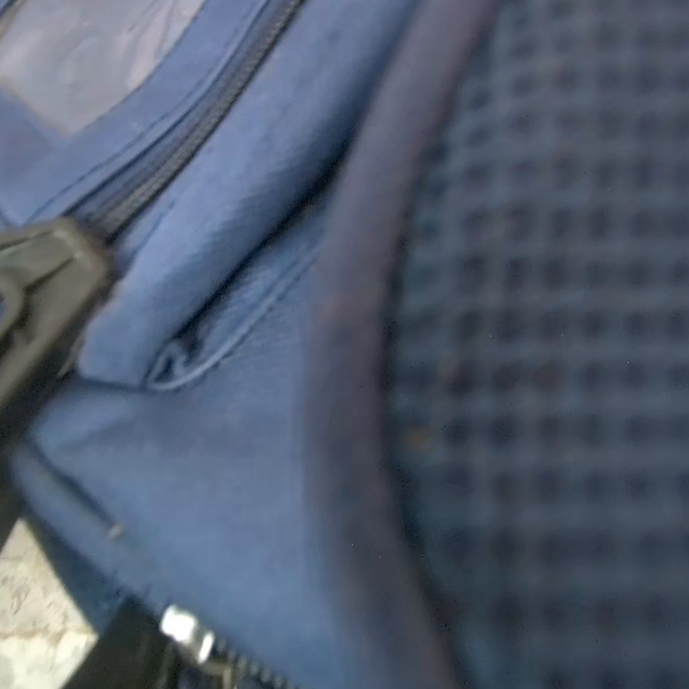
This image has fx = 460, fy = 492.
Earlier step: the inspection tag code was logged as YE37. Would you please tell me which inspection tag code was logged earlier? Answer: It was YE37.
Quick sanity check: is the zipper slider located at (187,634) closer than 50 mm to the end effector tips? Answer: yes
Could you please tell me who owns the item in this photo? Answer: I'm sorry, but the photo doesn't show who owns it.
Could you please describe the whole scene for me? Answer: This is a slightly blurry close-up of a blue fabric bag with zippers and dark piping. A panel of dark mesh fills the right side, and a dark plastic piece is at the left edge. A small patch of a pale, rough surface shows in the lower left corner.
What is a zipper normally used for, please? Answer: Opening and closing a compartment.
